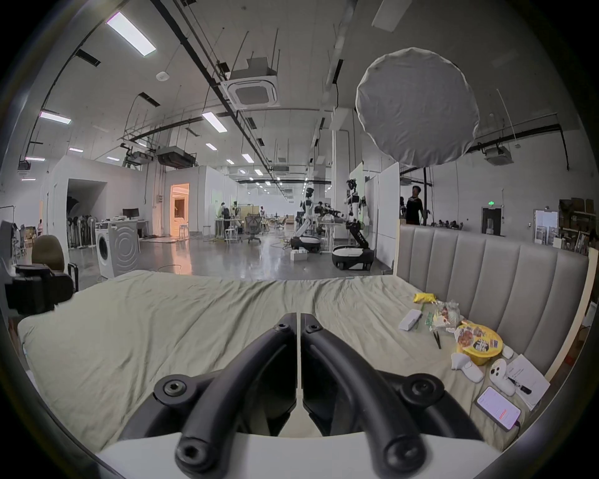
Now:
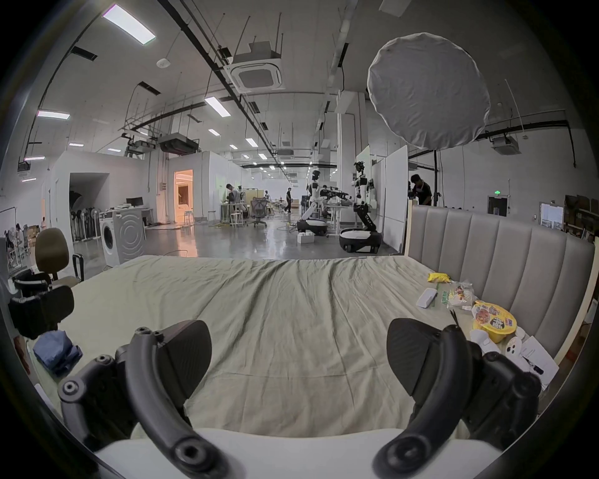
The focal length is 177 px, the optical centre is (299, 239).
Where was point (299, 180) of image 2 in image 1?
[294, 196]
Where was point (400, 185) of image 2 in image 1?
[392, 202]
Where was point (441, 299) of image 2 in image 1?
[425, 321]
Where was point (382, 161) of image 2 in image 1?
[375, 177]
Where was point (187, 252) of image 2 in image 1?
[181, 267]
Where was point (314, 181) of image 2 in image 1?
[308, 198]
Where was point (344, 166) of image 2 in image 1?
[338, 182]
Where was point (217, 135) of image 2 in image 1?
[215, 149]
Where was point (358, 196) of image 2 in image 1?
[351, 214]
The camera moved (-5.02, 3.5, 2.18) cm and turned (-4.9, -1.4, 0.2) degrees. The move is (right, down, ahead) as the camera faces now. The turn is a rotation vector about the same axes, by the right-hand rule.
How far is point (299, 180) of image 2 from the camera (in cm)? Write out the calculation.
Same point in image 1: (294, 196)
Lens distortion: small
Without the rotation = (294, 196) rotated by (4.9, 1.4, -0.2) degrees = (298, 180)
Shift in x = 298 − 299 = -1 px, too small to triangulate
Depth ≈ 685.6 cm
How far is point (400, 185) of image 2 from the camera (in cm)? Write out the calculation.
Same point in image 1: (392, 202)
Lens distortion: too large to triangulate
Depth ≈ 253.2 cm
